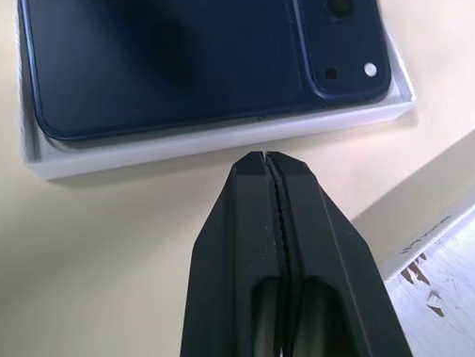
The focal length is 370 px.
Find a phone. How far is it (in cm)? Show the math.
Position in the image: (307, 0)
Endpoints: (23, 57), (379, 13)
Size in the image = √((379 − 23)² + (57 − 13)²) = 359 px
Real size ≈ 14.7 cm
Depth = focal length × real size ÷ size in the image = 370 × 14.7 ÷ 359 = 15.2 cm
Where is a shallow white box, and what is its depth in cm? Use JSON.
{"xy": [52, 158], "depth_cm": 13.5}
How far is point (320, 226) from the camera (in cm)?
6.6
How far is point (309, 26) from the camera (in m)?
0.15
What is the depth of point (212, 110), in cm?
14.0
